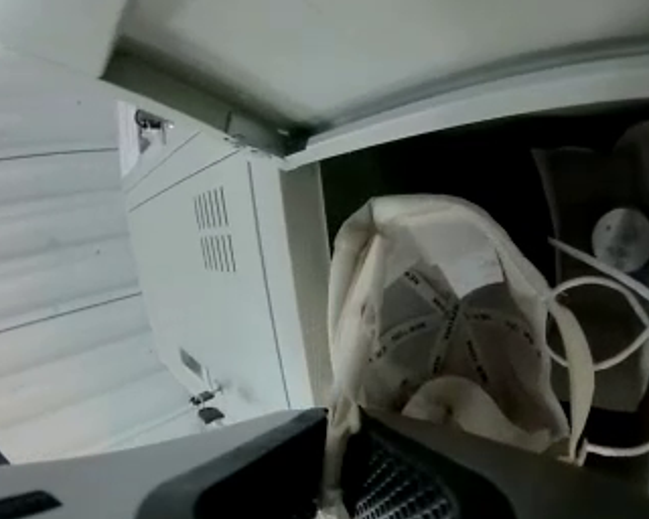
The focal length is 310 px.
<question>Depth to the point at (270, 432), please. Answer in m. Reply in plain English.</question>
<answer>The camera is separated from the point at (270, 432) by 0.086m.</answer>
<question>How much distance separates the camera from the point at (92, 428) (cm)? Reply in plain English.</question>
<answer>The range from the camera to the point at (92, 428) is 123.3cm.</answer>
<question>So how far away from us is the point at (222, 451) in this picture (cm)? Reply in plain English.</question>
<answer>The point at (222, 451) sits 7.2cm from the camera.</answer>
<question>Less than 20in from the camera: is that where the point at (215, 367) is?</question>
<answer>yes</answer>
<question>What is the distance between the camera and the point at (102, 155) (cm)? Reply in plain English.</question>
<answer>The point at (102, 155) lies at roughly 126.9cm from the camera.</answer>
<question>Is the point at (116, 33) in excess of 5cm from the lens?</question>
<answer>yes</answer>
